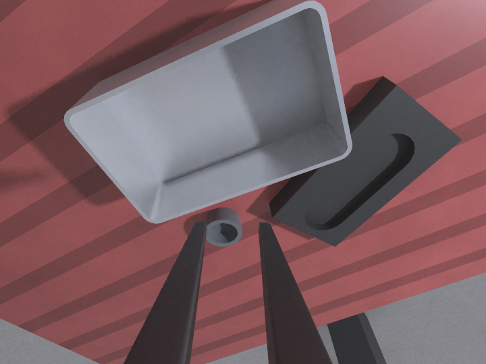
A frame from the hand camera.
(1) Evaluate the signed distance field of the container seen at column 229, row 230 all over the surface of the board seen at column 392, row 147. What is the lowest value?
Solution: 3 cm
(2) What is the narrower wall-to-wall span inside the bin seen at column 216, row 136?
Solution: 8 cm
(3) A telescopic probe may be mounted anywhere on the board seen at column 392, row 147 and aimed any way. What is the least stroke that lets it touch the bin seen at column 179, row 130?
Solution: 1 cm
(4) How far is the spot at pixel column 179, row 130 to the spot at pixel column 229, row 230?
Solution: 10 cm
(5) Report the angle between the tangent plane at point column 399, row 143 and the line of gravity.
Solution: 90°
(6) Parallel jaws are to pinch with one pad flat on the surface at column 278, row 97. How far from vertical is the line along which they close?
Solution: 0°
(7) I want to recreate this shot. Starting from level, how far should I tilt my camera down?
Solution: 54°
